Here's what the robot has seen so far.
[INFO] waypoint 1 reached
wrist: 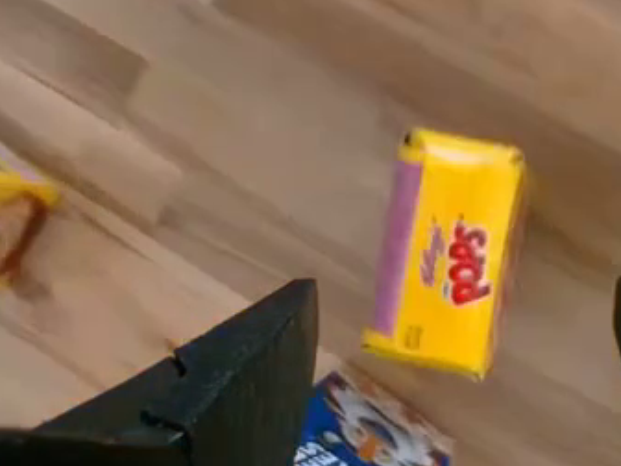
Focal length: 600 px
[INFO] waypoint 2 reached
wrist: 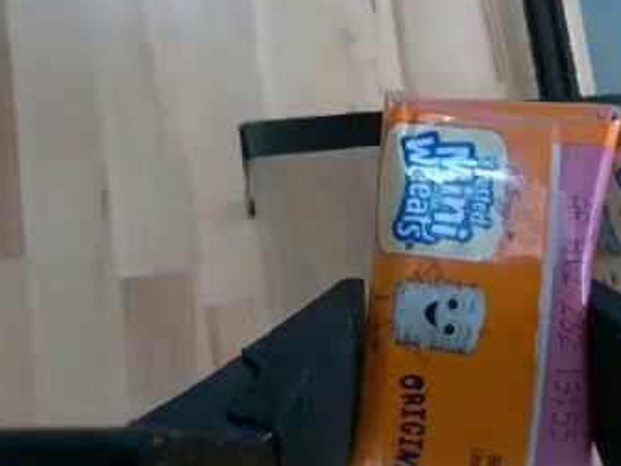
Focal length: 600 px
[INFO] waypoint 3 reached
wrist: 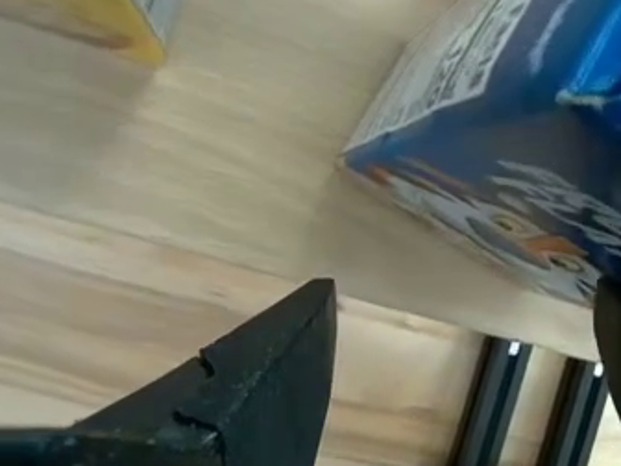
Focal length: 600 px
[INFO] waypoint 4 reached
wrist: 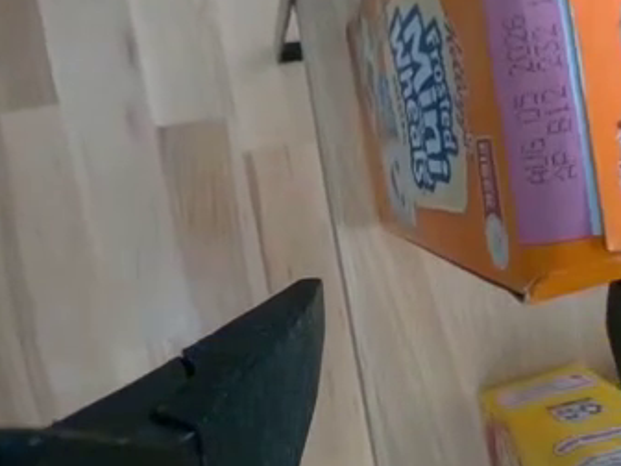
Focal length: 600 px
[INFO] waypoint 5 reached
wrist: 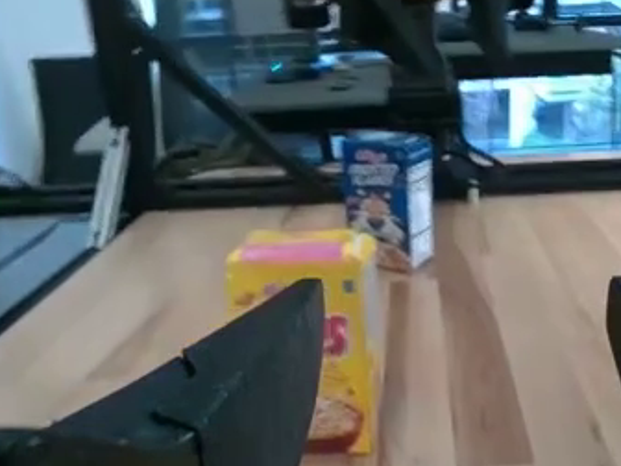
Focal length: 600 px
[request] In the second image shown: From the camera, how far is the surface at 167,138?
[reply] roughly 36.5 centimetres
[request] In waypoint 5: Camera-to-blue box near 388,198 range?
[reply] roughly 54.4 centimetres
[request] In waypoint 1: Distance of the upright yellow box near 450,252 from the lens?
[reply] roughly 18.0 centimetres
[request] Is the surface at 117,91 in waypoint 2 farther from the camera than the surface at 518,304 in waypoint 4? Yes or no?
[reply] yes
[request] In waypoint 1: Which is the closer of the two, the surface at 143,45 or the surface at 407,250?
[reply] the surface at 407,250
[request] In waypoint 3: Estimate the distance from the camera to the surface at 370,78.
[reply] roughly 16.6 centimetres
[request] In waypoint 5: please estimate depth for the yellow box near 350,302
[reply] roughly 31.9 centimetres
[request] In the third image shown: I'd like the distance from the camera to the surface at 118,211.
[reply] roughly 16.4 centimetres
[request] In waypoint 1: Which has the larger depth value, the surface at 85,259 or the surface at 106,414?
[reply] the surface at 85,259
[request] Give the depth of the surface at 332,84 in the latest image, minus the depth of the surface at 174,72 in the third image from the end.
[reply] 110.1 centimetres
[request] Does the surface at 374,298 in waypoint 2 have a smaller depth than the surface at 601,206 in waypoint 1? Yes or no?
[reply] yes
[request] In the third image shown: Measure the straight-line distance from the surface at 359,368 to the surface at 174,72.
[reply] roughly 21.2 centimetres
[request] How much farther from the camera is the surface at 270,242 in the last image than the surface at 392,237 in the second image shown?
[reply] 23.8 centimetres
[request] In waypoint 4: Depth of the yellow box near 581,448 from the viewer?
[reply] roughly 16.7 centimetres
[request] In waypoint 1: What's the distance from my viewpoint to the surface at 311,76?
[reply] roughly 32.7 centimetres
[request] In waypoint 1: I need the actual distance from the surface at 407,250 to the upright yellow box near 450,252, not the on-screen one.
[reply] roughly 1.3 centimetres
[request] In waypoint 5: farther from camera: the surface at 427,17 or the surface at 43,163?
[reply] the surface at 43,163
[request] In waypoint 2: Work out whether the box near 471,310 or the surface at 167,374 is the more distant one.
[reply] the surface at 167,374
